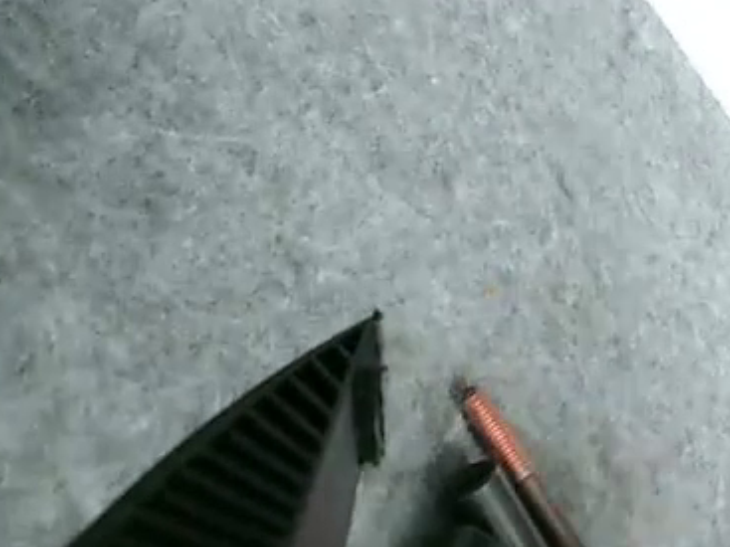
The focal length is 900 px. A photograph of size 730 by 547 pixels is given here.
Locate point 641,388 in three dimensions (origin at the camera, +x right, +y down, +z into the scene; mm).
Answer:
(103, 43, 331)

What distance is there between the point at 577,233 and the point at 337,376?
0.745 feet

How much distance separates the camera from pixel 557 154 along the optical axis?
1.125 feet

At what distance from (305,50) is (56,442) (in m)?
0.134

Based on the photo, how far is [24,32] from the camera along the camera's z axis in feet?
0.656

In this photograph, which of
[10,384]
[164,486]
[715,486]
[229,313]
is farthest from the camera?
[715,486]

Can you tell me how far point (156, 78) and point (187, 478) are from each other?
14.3 centimetres

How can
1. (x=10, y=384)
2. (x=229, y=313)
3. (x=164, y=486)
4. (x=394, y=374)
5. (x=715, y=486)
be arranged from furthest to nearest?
(x=715, y=486) → (x=394, y=374) → (x=229, y=313) → (x=10, y=384) → (x=164, y=486)

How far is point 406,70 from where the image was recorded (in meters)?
0.292

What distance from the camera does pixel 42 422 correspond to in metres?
0.178

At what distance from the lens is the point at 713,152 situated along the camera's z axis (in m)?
0.449

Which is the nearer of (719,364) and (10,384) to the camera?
(10,384)

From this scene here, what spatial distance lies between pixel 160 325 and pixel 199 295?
1.3cm

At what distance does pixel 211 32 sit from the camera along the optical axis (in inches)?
9.36

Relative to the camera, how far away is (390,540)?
228 millimetres

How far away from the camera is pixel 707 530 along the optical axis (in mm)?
331

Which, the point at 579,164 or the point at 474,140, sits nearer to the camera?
the point at 474,140

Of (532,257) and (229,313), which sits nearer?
(229,313)

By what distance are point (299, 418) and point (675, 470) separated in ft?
0.828

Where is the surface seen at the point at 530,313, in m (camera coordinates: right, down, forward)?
(0.055, 0.013, 0.298)

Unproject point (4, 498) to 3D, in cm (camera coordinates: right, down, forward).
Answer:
(-6.5, 4.0, 17.0)

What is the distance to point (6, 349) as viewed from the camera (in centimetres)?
17.8

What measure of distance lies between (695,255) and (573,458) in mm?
150
